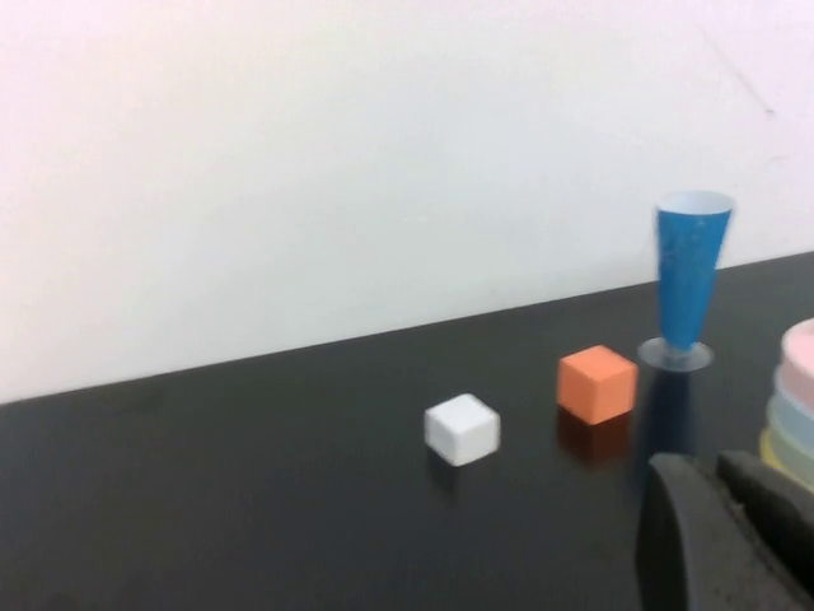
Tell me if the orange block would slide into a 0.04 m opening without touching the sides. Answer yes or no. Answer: no
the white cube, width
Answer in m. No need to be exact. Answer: about 0.05 m
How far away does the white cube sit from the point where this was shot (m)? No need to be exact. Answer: about 0.50 m
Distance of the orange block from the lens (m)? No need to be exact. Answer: about 0.52 m
